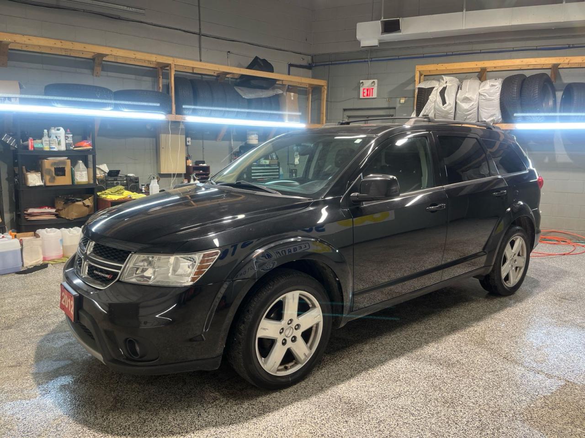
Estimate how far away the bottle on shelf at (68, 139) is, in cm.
548.0
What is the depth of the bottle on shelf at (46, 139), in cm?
525.0
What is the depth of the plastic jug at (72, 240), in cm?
501.6
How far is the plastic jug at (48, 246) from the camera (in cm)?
487.5
